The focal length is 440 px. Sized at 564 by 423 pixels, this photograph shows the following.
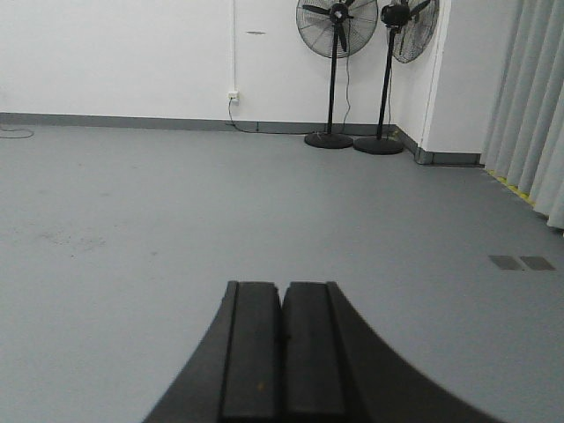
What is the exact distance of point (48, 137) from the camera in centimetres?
345.3

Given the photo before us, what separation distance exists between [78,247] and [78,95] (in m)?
2.230

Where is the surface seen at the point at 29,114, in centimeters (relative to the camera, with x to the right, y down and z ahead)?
(-213.7, -73.3, 374.8)

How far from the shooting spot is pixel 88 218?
7.144ft

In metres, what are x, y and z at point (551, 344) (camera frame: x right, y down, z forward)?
(0.905, 0.482, 1.457)

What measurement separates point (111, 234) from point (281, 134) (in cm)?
203.7

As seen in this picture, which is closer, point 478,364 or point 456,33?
point 478,364

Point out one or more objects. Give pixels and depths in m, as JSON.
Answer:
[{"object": "white wall", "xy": [115, 53], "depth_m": 3.560}]

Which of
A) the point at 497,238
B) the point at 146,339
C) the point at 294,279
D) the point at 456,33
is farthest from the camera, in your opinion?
the point at 456,33

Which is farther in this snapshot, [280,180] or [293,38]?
[293,38]

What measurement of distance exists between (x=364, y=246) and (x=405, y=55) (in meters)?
1.919

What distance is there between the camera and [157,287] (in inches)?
65.66

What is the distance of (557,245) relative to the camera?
208.8cm

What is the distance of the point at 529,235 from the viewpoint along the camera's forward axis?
2.165 meters

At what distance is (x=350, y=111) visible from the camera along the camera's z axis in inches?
146.77

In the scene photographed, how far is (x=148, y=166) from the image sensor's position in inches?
113.91

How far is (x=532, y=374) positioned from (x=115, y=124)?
11.467 ft

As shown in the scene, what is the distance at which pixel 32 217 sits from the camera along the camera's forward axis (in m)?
2.178
